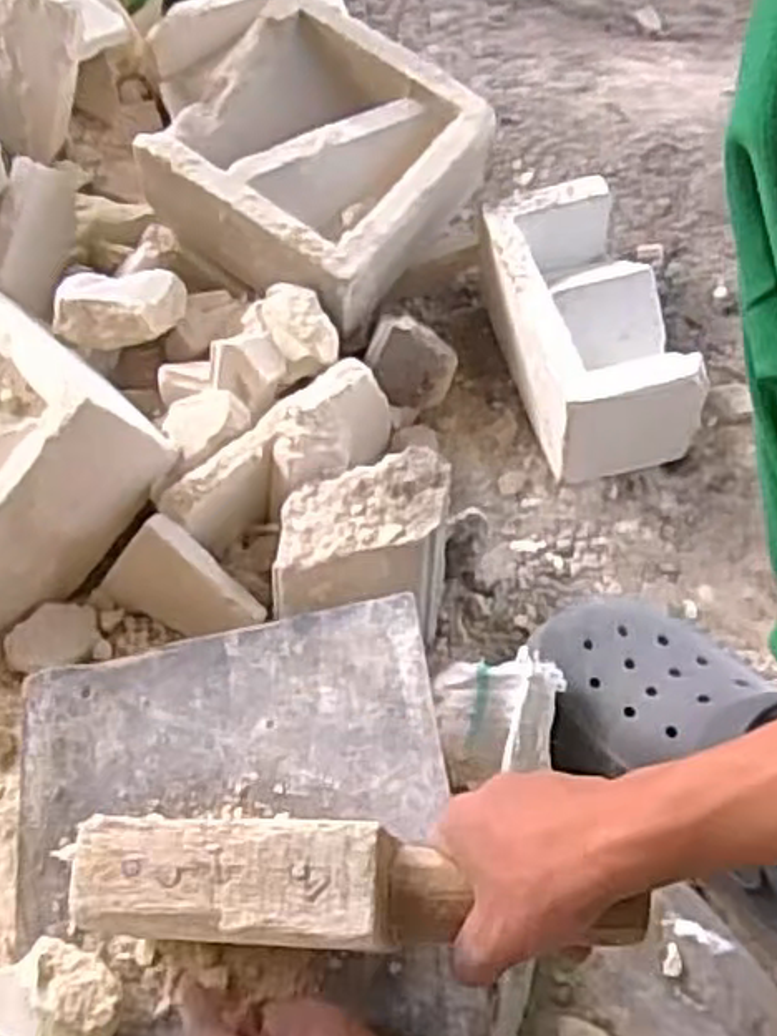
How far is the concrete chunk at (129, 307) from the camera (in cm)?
79.5
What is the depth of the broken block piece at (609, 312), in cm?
79.8
